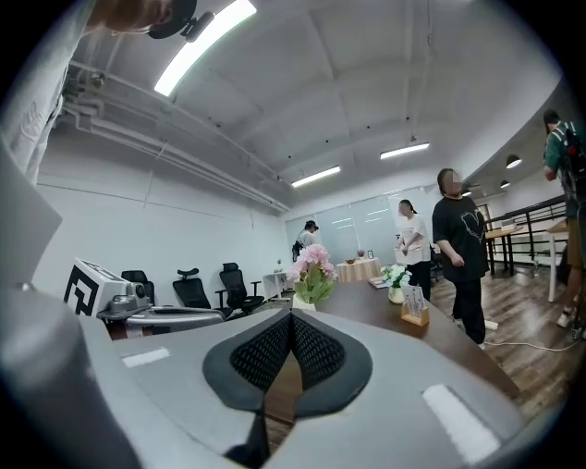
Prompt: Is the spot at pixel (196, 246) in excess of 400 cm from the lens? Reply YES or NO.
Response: NO

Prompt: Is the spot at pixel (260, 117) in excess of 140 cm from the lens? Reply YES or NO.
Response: YES

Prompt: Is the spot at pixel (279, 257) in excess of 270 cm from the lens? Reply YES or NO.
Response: YES

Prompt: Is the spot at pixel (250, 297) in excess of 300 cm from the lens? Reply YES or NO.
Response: NO

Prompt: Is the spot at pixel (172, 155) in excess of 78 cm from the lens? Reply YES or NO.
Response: YES

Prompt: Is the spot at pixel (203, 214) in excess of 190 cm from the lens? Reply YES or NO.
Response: YES

